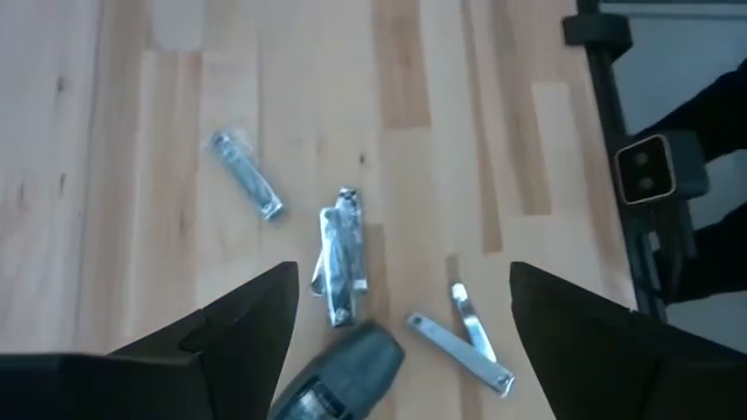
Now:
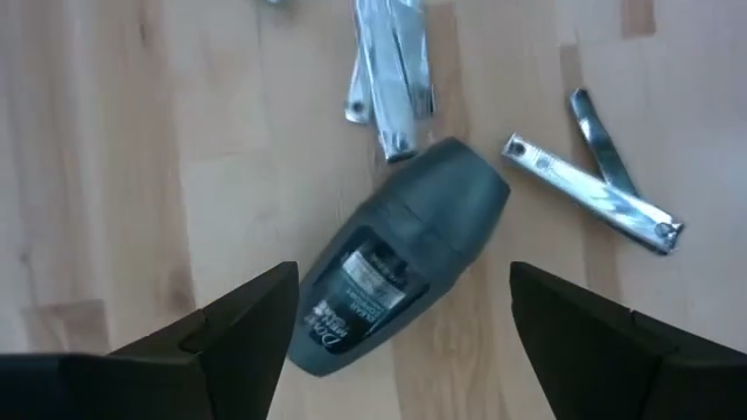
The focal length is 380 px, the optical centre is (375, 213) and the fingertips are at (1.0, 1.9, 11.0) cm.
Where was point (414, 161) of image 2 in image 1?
[349, 332]
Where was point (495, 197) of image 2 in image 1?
[394, 361]
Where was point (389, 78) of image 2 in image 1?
[338, 273]
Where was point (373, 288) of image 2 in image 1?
[319, 415]
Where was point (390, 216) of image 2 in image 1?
[331, 370]
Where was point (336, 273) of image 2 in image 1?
[295, 404]
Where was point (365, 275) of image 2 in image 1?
[314, 407]
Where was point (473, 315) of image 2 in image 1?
out of view
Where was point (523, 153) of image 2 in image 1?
[420, 323]
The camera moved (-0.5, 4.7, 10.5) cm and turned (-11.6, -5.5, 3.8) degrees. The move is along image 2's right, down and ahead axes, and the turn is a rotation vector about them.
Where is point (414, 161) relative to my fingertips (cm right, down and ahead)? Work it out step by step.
Same point in image 1: (349, 332)
Lens distortion: small
Corrected for the turn = (349, 332) rotated by (11.6, 5.5, -3.8) degrees = (391, 252)
Disparity in y = 252 - 161 = 91 px
Pixels from centre = 252 - 213 = 39 px
Depth = (focal length * move down - pixels from centre * move ahead) / disparity = (380 * 4.7 - 39 * 10.5) / 91 = (1786 - 409.5) / 91 = 1376.5 / 91 = 15.1 cm
Right of the camera = (x - centre x) * depth / focal length = (414 - 375) * 15.1 / 380 = 1.5 cm
Down from the camera = (y - centre y) * depth / focal length = (161 - 213) * 15.1 / 380 = -2.1 cm
Offset = (right, down, depth) - fingertips = (1.5, -2.1, 15.1) - (1.0, 1.9, 11.0) = (0.5, -4.0, 4.1) cm
Between the fingers? no
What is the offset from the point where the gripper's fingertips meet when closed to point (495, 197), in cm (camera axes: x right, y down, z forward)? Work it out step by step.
Same point in image 1: (394, 361)
Lens distortion: small
Corrected for the turn = (394, 361) rotated by (11.6, 5.5, -3.8) degrees = (436, 276)
Disparity in y = 276 - 197 = 79 px
Pixels from centre = 276 - 213 = 63 px
Depth = (focal length * move down - pixels from centre * move ahead) / disparity = (380 * 4.7 - 63 * 10.5) / 79 = (1786 - 661.5) / 79 = 1124.5 / 79 = 14.2 cm
Right of the camera = (x - centre x) * depth / focal length = (495 - 375) * 14.2 / 380 = 4.5 cm
Down from the camera = (y - centre y) * depth / focal length = (197 - 213) * 14.2 / 380 = -0.6 cm
Offset = (right, down, depth) - fingertips = (4.5, -0.6, 14.2) - (1.0, 1.9, 11.0) = (3.5, -2.5, 3.2) cm
Between the fingers? no
